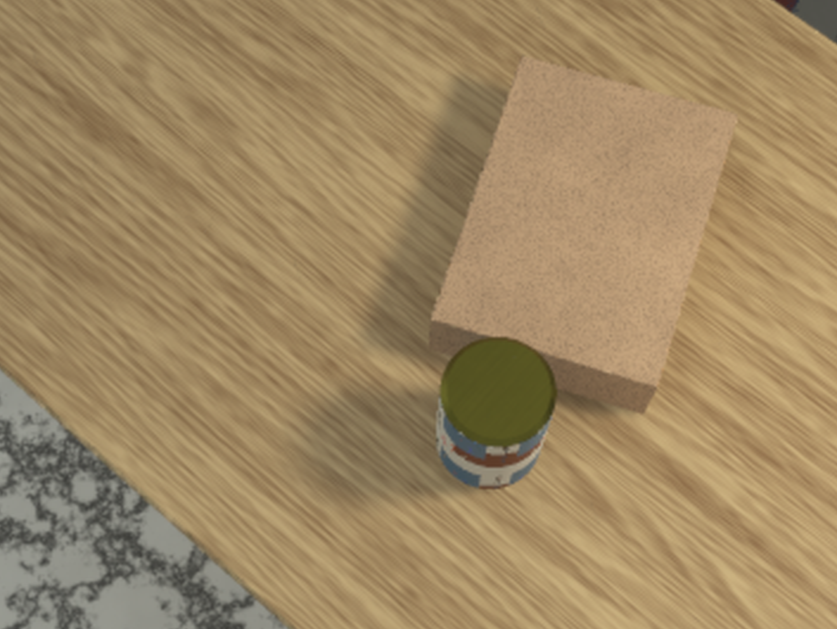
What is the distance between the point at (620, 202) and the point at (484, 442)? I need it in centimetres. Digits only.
22
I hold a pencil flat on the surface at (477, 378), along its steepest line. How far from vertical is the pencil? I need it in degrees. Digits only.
90
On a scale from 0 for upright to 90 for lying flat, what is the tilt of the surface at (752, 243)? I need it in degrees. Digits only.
90
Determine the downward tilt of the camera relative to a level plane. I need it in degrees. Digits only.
68
